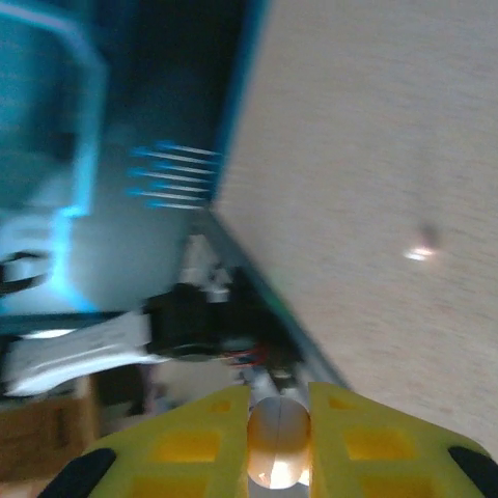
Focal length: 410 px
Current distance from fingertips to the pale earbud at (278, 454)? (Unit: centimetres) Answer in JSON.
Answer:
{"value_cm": 1.2}
